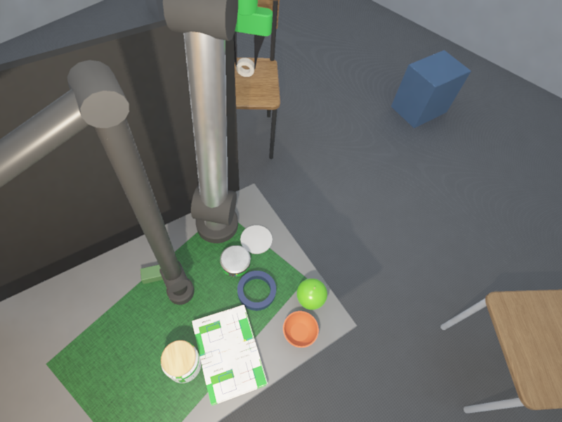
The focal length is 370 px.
Operator: Tell me the distance between the camera and point column 183, row 364. Use millimetres.
Robot: 835
Operator: What's the depth of the bowl at column 301, row 329 in this frame (millimetres)?
Robot: 989
Operator: Say which is nearer to the lens: the can at column 234, row 261 or the jar at column 180, row 361.
Robot: jar
Operator: Quick check: how far is the jar at column 180, row 361 from the can at column 234, row 261 (millimetres)?
Robot: 301
Operator: ok so the coaster at column 256, row 239 and point column 67, row 396, which one is further away from the camera in this shot
Robot: coaster at column 256, row 239
Operator: Find the distance between point column 67, row 396 and the bowl at column 301, row 329. Use millimetres.
Robot: 579
Operator: What's the depth of point column 378, row 292 in this frame (millimetres)?
Robot: 2012
Operator: From this vantage point, how far off is point column 173, row 302 (millimetres)?
Robot: 986
